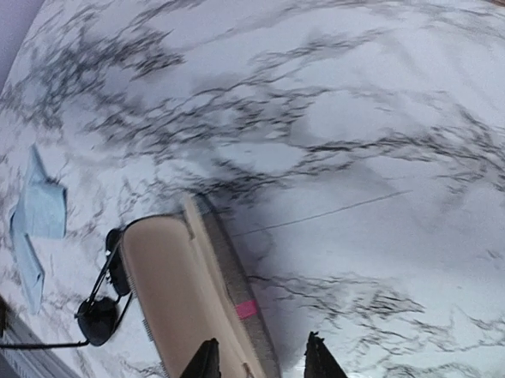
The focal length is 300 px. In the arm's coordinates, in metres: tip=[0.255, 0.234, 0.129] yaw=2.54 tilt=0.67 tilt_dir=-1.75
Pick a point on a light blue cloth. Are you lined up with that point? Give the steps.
Light blue cloth: pixel (38, 214)
Spot straight below the gripper: (311, 297)
Offset right in the picture ~ -0.360 m
Offset up in the picture ~ 0.076 m
Picture right, in the arm's axes = (cos(yaw), sin(yaw)) = (cos(2.54), sin(2.54)) = (-0.824, 0.566)
Picture up, in the arm's axes = (-sin(yaw), cos(yaw)) = (-0.566, -0.824)
Move = offset right * picture right + offset up * picture up = -0.360 * (-0.824, 0.566) + 0.076 * (-0.566, -0.824) = (0.254, -0.266) m
New position = tip + move = (0.255, 0.234) + (0.254, -0.266) = (0.509, -0.032) m
Length of the move = sqrt(0.254**2 + (-0.266)**2) = 0.368 m
Lined up (within 0.02 m)? 0.368 >= 0.02, so no
